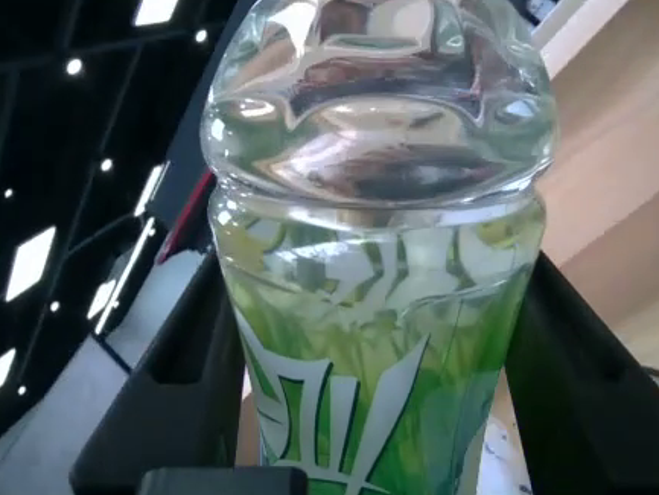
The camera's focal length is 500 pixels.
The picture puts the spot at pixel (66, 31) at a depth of 2.90 meters.
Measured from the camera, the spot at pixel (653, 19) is 0.37 meters away.
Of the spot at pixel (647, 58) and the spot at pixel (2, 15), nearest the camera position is the spot at pixel (647, 58).
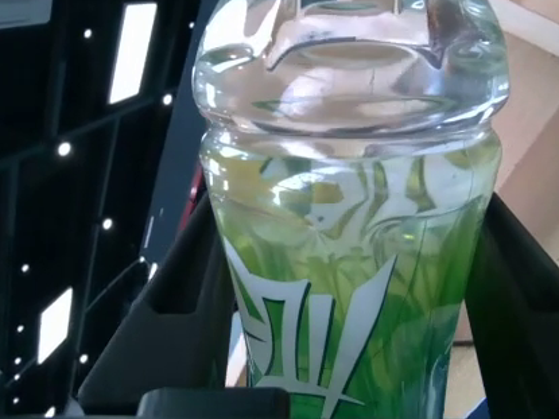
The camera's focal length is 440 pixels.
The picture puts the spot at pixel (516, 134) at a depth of 0.41 meters.
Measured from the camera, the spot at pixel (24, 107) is 2.88 meters away.
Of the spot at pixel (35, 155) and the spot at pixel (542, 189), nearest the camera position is the spot at pixel (542, 189).
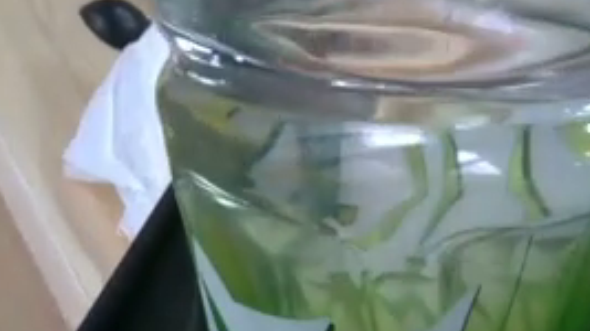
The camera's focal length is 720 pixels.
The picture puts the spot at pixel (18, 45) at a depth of 0.57 meters.
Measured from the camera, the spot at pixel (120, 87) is 0.49 meters away.
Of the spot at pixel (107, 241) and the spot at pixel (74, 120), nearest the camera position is the spot at pixel (107, 241).
